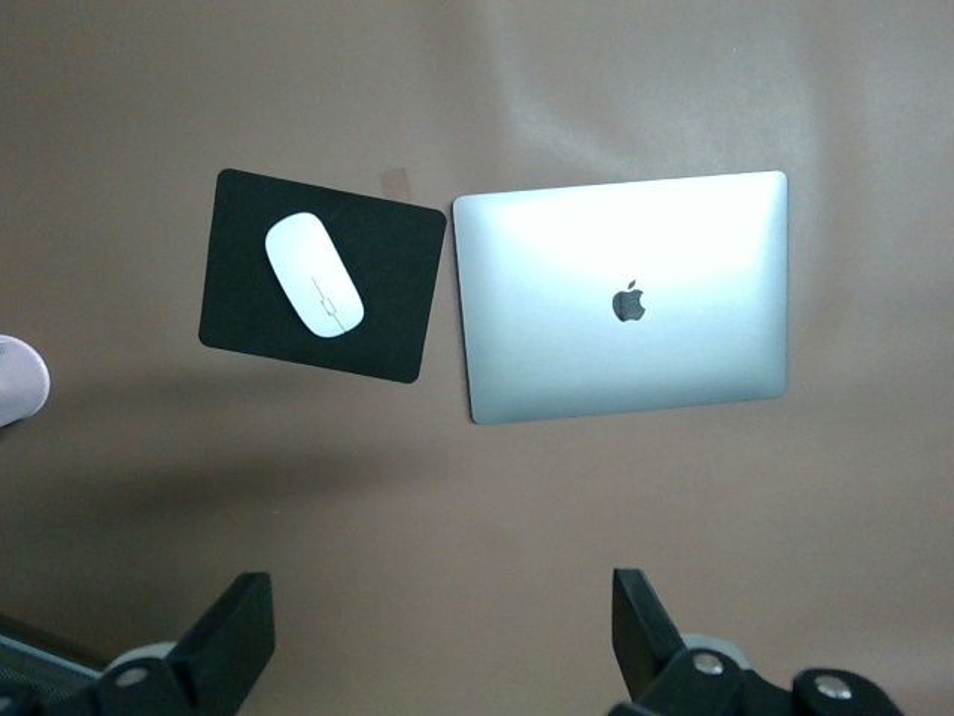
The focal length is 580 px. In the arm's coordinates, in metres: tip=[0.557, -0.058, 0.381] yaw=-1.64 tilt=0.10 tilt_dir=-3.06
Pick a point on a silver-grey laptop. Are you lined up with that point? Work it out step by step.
Silver-grey laptop: pixel (637, 294)
Going straight down, the gripper lands at: (464, 353)
Offset right in the image ≈ 0.161 m
Offset up in the image ≈ 0.051 m
Image right, in the arm's axes = (cos(yaw), sin(yaw)) = (cos(-1.64), sin(-1.64)) = (-0.069, -0.998)
Image up, in the arm's axes = (-sin(yaw), cos(yaw)) = (0.998, -0.069)
Move = offset right × image right + offset up × image up = 0.161 × (-0.069, -0.998) + 0.051 × (0.998, -0.069) = (0.040, -0.164) m
New position = tip + move = (0.557, -0.058) + (0.040, -0.164) = (0.597, -0.222) m
Distance to move = √(0.040² + (-0.164)²) = 0.169 m
Lined up (within 0.02 m)? 0.169 ≥ 0.02, so no
